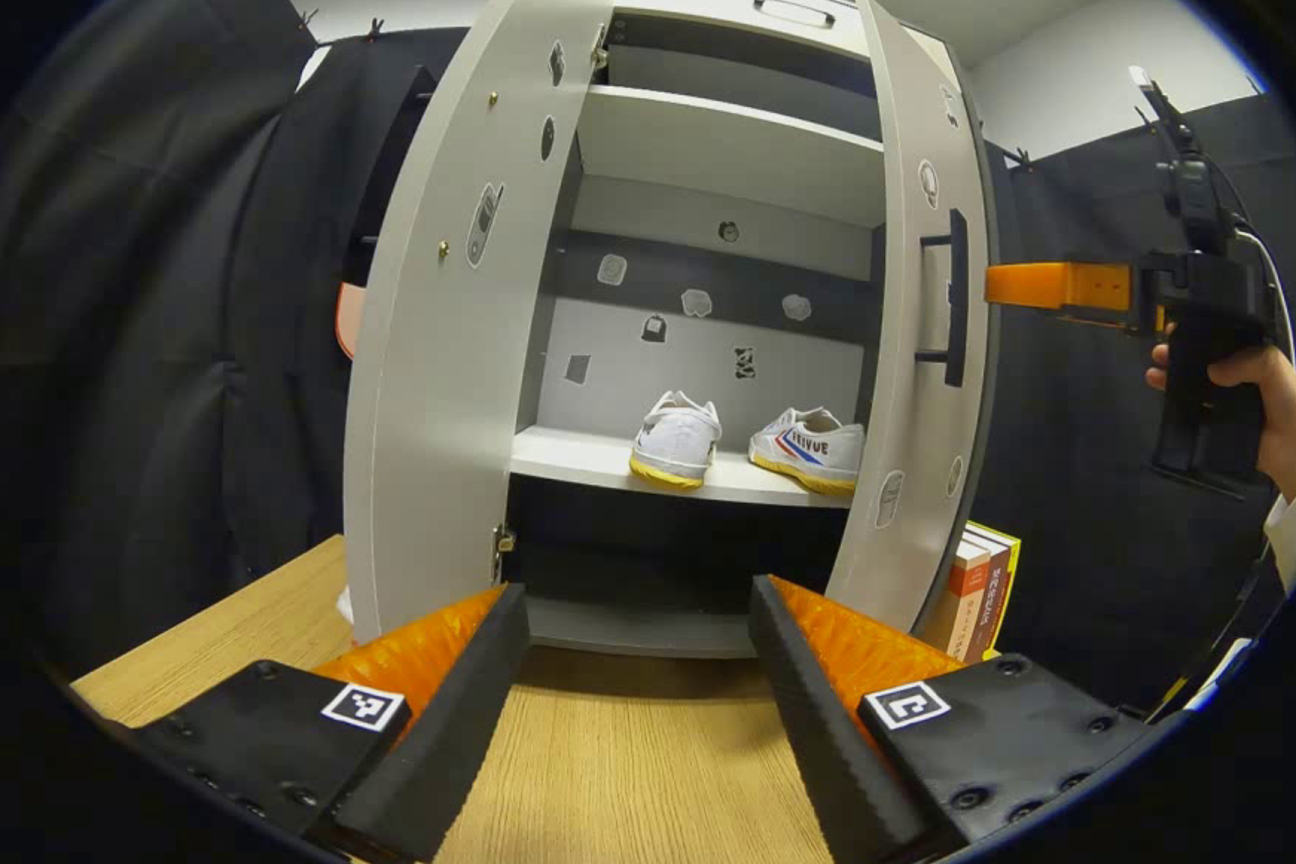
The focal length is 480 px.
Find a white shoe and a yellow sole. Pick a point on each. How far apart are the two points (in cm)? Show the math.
White shoe: at (676, 440), depth ≈ 41.4 cm
Yellow sole: at (841, 488), depth ≈ 43.7 cm
Difference across the image ≈ 18.4 cm
Depth difference = 43.7 - 41.4 = 2.3 cm
Straight-line distance = √(difference across the image² + depth difference²) = √(18.4² + 2.3²) = 18.5 cm
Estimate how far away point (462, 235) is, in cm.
22.7
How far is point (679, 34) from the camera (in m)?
0.504
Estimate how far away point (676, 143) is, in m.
0.576
